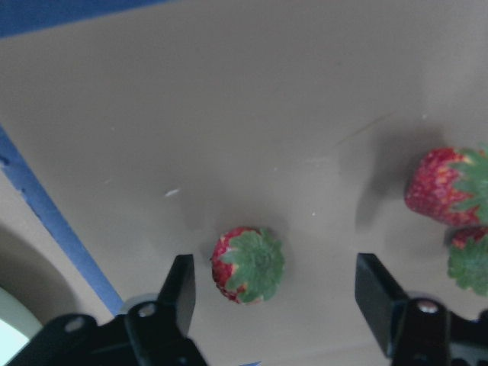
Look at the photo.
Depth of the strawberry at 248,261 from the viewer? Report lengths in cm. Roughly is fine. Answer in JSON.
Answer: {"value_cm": 14}
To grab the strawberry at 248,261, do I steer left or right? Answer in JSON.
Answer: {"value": "left"}
